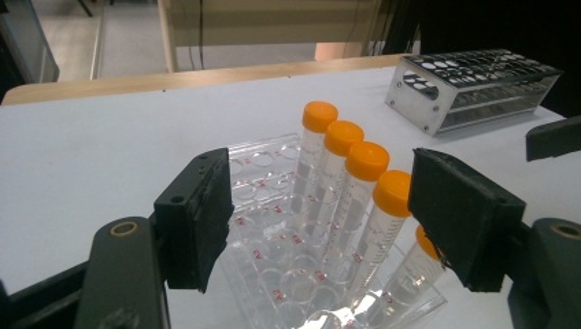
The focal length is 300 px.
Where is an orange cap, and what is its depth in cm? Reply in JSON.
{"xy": [367, 156], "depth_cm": 14.8}
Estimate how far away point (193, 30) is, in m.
1.453
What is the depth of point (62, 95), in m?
0.417
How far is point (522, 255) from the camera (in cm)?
6.5
